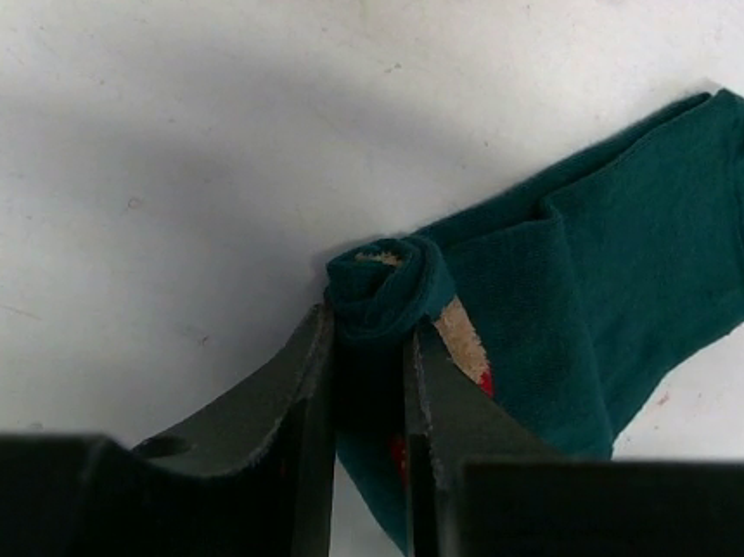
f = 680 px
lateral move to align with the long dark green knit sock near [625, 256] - 7.0 cm right.
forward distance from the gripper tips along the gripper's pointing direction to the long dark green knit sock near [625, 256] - 4.1 cm.
